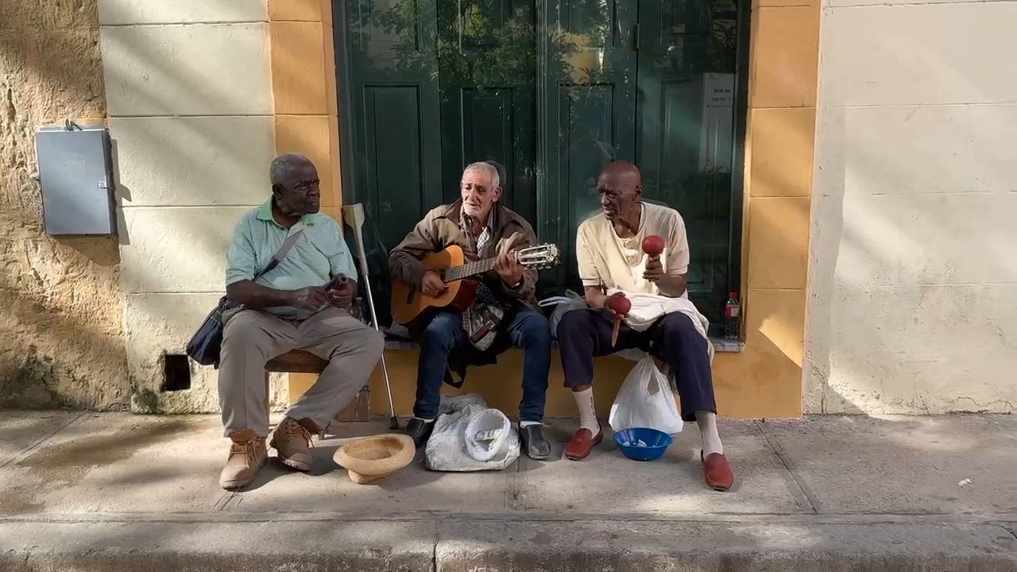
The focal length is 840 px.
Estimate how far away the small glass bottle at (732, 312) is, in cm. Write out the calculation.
Edge pixels: (733, 291), (733, 339)
True size ≈ 24.0 cm
Apparent size = 339 − 291 = 48 px
Depth = focal length × true size ÷ apparent size = 840 × 24.0 ÷ 48 = 420.0 cm
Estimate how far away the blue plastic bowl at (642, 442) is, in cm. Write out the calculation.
Edge pixels: (612, 438), (672, 442)
True size ≈ 25.9 cm
Apparent size = √((672 − 612)² + (442 − 438)²) = 60 px
Depth = focal length × true size ÷ apparent size = 840 × 25.9 ÷ 60 = 362.6 cm
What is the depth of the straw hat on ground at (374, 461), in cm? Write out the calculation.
Edge pixels: (338, 465), (412, 439)
True size ≈ 32.0 cm
Apparent size = √((412 − 338)² + (465 − 439)²) = 78 px
Depth = focal length × true size ÷ apparent size = 840 × 32.0 ÷ 78 = 344.6 cm
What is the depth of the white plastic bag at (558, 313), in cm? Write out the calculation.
Edge pixels: (548, 320), (586, 303)
True size ≈ 20.1 cm
Apparent size = √((586 − 548)² + (320 − 303)²) = 42 px
Depth = focal length × true size ÷ apparent size = 840 × 20.1 ÷ 42 = 402.0 cm
